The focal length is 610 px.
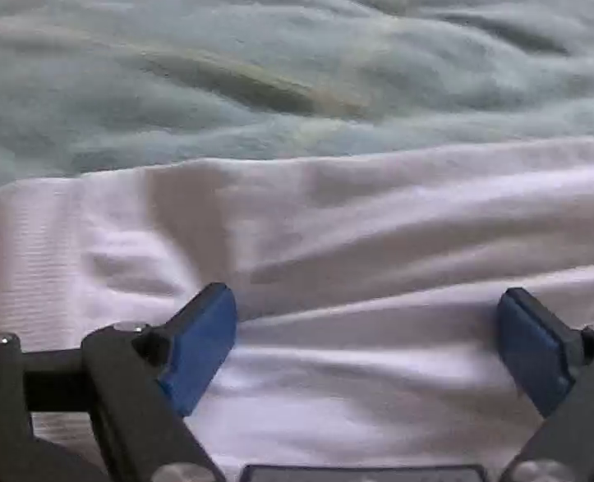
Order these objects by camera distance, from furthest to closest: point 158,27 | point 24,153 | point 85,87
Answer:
point 158,27 → point 85,87 → point 24,153

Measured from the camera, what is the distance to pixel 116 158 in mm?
199

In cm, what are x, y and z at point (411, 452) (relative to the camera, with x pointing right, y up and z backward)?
(2.5, -4.9, -13.4)

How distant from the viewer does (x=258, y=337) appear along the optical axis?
155 millimetres

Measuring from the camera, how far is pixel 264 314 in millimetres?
160

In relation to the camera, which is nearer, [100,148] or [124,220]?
[124,220]

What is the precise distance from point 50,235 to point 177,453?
10.8cm

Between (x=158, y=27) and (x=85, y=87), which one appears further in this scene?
(x=158, y=27)

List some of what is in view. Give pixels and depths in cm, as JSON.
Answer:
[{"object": "long sleeve", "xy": [453, 224], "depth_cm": 17.7}]

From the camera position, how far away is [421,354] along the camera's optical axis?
0.496ft

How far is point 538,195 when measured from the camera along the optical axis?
184mm

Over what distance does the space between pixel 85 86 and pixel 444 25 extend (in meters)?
0.158

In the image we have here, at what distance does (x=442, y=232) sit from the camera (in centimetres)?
17.5

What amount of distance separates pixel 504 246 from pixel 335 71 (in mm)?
102

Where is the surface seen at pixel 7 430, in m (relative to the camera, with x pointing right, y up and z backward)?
(-0.038, -0.026, -0.071)

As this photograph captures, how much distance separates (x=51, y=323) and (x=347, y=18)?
0.614ft

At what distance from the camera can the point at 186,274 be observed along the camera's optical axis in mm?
164

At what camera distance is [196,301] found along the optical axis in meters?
0.133
